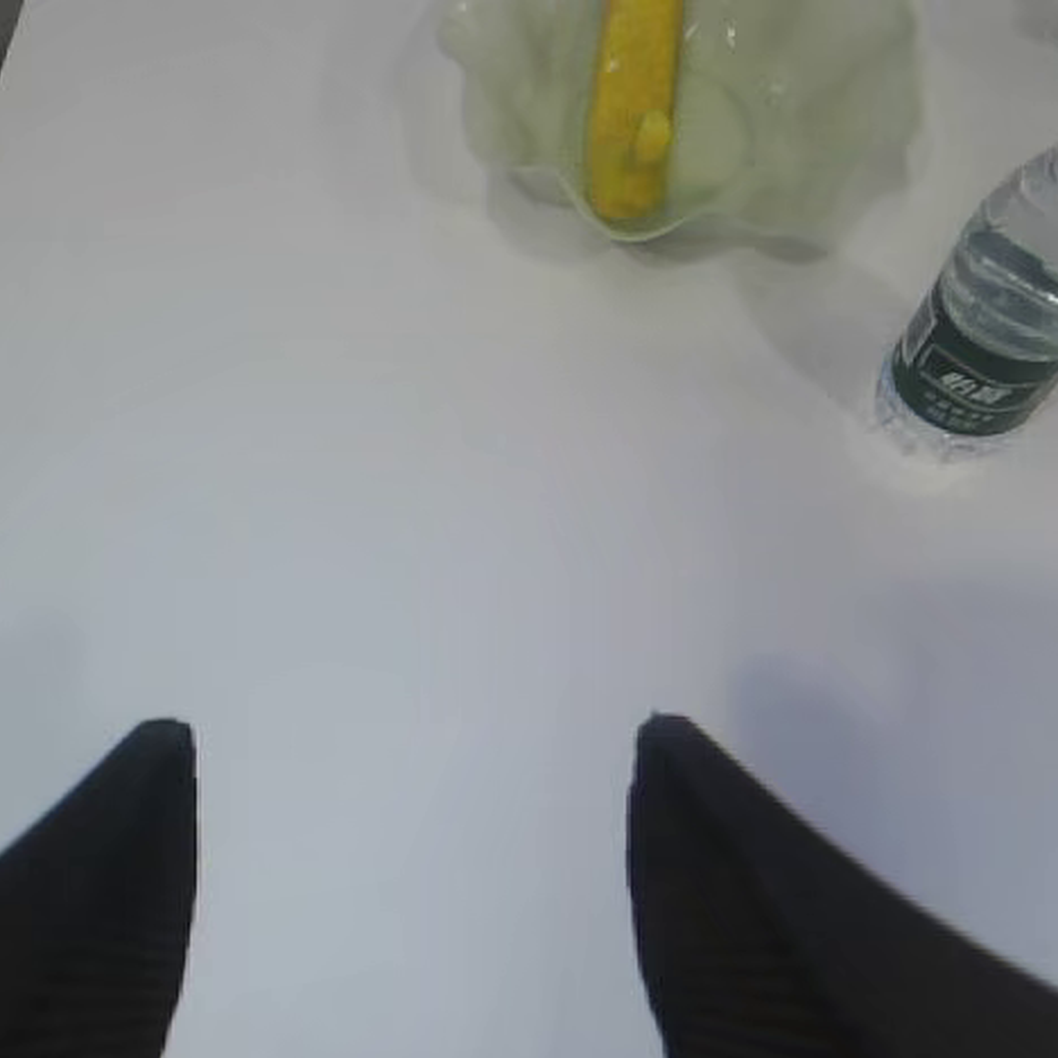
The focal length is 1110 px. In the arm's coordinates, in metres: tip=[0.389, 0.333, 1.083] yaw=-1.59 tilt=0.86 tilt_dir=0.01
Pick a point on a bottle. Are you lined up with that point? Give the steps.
Bottle: pixel (1018, 304)
Spot straight below the gripper: (429, 1016)
Gap right in the image ≈ 0.203 m
Gap up in the image ≈ 0.217 m
Image right, in the arm's axes = (cos(yaw), sin(yaw)) = (cos(-1.59), sin(-1.59)) = (-0.019, -1.000)
Image up, in the arm's axes = (-sin(yaw), cos(yaw)) = (1.000, -0.019)
Move = gap right · image right + gap up · image up = 0.203 · (-0.019, -1.000) + 0.217 · (1.000, -0.019) = (0.213, -0.207) m
Target = tip + move = (0.389, 0.333) + (0.213, -0.207) = (0.602, 0.126) m
Distance to move = √(0.213² + (-0.207)²) = 0.297 m
Lined up (within 0.02 m)? 0.297 ≥ 0.02, so no
